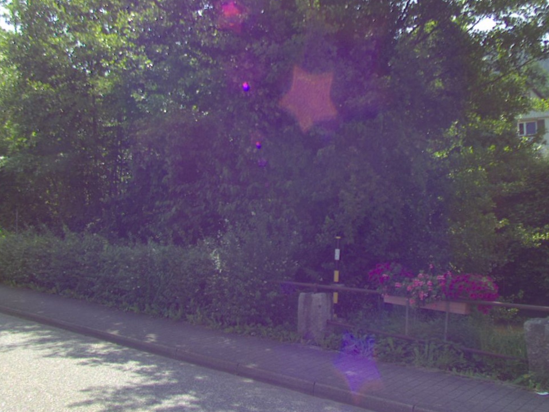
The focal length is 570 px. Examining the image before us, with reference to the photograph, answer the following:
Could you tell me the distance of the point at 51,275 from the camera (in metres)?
11.1

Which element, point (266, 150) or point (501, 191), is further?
point (501, 191)

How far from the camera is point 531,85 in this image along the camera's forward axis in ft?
34.1

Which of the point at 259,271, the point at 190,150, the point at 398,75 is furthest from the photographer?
the point at 190,150

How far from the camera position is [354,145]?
29.9ft

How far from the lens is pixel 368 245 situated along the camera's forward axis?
9299mm

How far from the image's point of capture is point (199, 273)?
800 centimetres

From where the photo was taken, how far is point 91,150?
13150 mm

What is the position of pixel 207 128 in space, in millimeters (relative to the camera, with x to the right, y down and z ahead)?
(-1277, -1430, 10884)

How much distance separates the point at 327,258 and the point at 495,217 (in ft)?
15.2

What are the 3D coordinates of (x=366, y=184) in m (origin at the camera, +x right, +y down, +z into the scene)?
(1.40, -0.32, 8.77)

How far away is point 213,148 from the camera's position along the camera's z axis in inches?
421

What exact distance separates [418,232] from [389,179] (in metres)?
1.01

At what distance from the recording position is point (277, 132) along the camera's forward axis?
919 cm

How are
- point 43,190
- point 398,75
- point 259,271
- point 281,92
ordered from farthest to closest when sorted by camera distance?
point 43,190 → point 398,75 → point 281,92 → point 259,271

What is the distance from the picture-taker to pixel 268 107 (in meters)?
8.71

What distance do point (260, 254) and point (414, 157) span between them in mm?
2865

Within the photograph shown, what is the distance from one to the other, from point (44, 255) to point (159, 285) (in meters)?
3.69

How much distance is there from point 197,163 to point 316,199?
128 inches

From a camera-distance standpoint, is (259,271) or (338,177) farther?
(338,177)

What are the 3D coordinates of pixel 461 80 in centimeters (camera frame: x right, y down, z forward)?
(322, -209, 988)

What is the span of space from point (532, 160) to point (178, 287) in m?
6.42

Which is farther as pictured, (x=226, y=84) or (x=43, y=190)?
(x=43, y=190)
